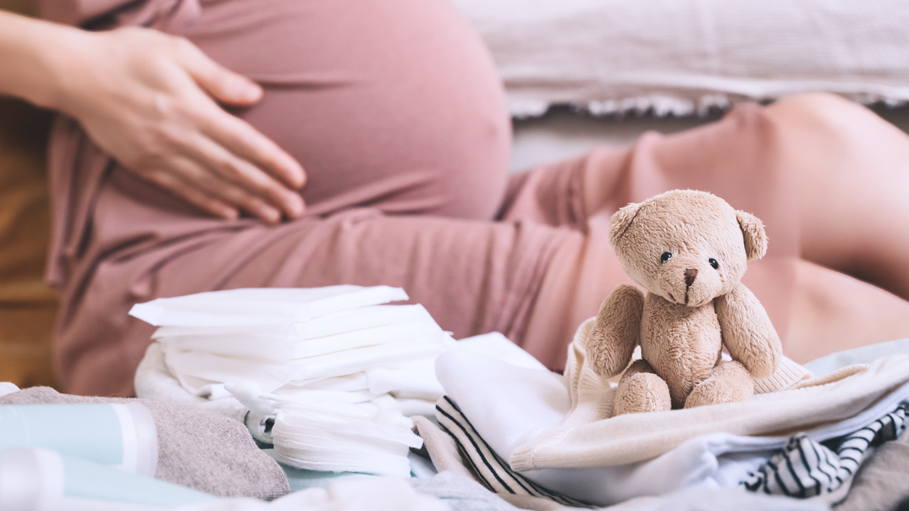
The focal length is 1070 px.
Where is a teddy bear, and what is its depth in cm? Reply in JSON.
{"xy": [683, 306], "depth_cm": 58.8}
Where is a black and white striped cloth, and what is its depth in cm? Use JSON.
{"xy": [826, 462], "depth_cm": 52.7}
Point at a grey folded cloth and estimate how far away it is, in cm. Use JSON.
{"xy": [191, 447], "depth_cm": 59.5}
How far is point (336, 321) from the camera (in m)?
0.72
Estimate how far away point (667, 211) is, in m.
0.58
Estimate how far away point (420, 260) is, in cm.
88.4
